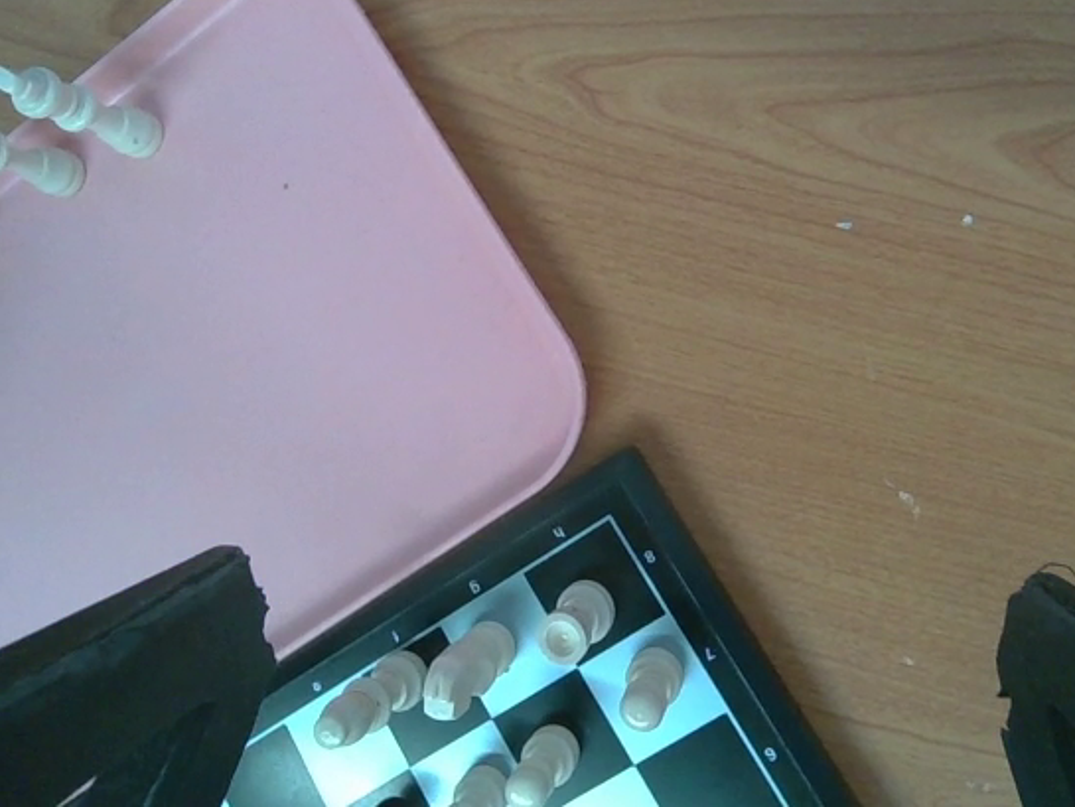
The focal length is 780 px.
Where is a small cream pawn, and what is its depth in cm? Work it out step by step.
Pixel: (653, 679)
Endpoints: (628, 678), (674, 701)
Size in the image = √((674 - 628)² + (701 - 678)²) = 51 px
Actual size ≈ 1.4 cm
Depth = focal length × actual size / size in the image = 780 × 1.4 / 51 = 21.4 cm
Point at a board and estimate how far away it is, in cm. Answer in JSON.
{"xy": [732, 742], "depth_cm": 21.7}
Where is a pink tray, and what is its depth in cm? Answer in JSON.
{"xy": [281, 344], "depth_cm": 27.1}
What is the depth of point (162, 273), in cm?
28.3
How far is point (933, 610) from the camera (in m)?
0.22
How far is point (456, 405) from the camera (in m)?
0.26
